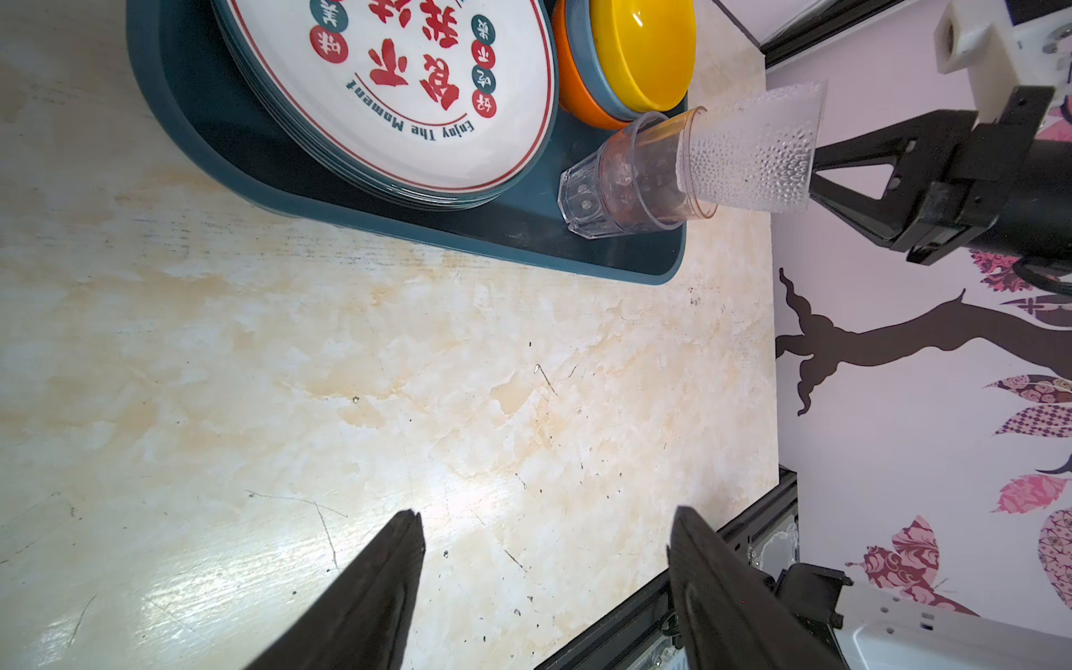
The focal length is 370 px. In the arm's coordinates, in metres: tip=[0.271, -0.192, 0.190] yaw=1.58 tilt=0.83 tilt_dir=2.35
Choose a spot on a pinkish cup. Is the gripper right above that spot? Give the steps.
Pinkish cup: pixel (632, 173)
Spot straight below the gripper: (359, 425)
Gap right in the picture: about 0.157 m
Gap up in the picture: about 0.162 m
Picture right, in the arm's axes = (cos(yaw), sin(yaw)) = (cos(1.58), sin(1.58)) = (-0.009, 1.000)
Picture up, in the arm's axes = (-sin(yaw), cos(yaw)) = (-1.000, -0.009)
Move = gap right * picture right + gap up * picture up = 0.157 * (-0.009, 1.000) + 0.162 * (-1.000, -0.009) = (-0.163, 0.156) m
New position = tip + move = (0.271, -0.192) + (-0.163, 0.156) = (0.108, -0.036) m
Distance to move = sqrt((-0.163)^2 + 0.156^2) = 0.226 m
Lined up (within 0.02 m)? 0.226 >= 0.02, so no
